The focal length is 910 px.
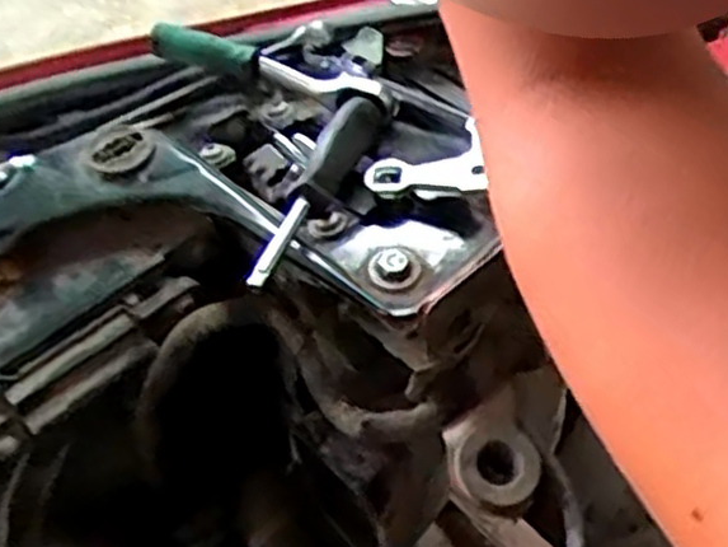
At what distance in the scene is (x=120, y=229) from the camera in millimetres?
463

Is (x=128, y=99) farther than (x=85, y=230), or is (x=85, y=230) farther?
(x=128, y=99)

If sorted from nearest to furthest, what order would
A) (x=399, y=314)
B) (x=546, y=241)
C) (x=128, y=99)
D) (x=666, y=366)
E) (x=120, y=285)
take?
(x=666, y=366) → (x=546, y=241) → (x=399, y=314) → (x=120, y=285) → (x=128, y=99)

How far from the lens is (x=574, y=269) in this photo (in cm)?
23.6

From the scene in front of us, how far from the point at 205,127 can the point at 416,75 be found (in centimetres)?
13.7

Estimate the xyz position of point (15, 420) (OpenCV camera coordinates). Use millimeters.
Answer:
(-163, 69, 434)

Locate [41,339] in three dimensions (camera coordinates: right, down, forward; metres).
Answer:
(-0.152, 0.031, 0.439)

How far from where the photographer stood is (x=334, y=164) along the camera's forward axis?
1.481ft

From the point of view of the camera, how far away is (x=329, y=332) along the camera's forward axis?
0.506 m

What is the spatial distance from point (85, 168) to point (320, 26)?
16.8 centimetres

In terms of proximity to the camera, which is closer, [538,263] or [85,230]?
[538,263]

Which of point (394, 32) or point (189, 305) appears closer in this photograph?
point (189, 305)

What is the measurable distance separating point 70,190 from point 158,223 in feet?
0.152

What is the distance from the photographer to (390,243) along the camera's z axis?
0.443 m

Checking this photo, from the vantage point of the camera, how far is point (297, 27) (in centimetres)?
53.5

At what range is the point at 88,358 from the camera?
45.1cm

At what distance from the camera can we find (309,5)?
1.814 feet

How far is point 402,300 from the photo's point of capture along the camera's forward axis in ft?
1.370

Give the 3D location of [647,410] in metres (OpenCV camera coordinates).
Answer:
(0.070, 0.034, 0.222)

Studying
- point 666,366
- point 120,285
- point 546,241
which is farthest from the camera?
point 120,285

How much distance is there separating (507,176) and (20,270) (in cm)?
28.4

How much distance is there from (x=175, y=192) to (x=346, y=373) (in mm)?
136

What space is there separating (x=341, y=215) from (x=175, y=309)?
9.8 cm
